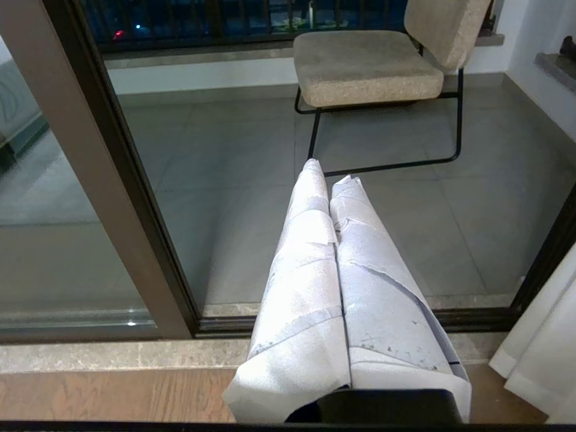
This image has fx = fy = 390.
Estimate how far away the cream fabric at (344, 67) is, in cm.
155.7
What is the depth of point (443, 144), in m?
1.80
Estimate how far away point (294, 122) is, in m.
2.00
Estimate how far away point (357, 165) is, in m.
1.72
